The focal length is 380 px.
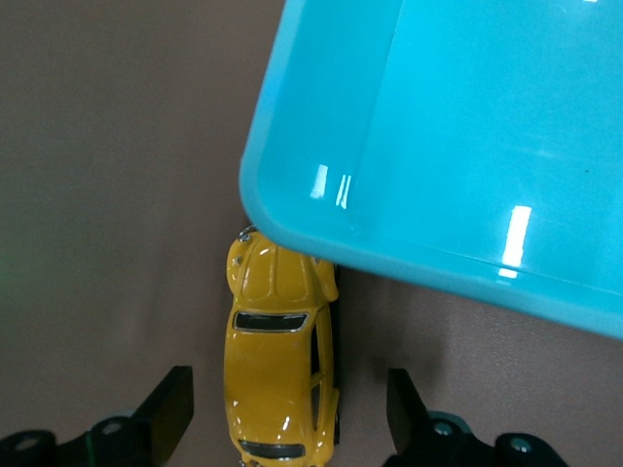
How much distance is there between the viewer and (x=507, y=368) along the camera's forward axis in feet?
0.527

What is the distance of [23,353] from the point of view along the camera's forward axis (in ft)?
0.678

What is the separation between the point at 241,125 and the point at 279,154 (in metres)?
0.103

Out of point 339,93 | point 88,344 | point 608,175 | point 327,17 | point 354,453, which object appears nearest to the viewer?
point 327,17

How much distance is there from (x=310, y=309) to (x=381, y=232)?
4.7 centimetres

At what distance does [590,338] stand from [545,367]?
0.021 meters

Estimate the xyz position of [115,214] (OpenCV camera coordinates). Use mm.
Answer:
(-106, -12, 199)

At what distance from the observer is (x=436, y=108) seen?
0.543ft

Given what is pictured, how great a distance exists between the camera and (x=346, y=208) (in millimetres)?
169

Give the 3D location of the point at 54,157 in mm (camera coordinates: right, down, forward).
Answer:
(-144, -45, 207)

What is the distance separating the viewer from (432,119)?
16.6 centimetres

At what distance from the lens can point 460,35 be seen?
165 millimetres

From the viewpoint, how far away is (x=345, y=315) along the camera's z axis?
6.90 inches

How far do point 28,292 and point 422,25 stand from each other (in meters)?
0.245

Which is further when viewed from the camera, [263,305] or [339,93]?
[263,305]

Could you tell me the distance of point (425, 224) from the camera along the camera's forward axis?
0.164 m

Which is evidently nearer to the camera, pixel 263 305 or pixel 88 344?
pixel 263 305

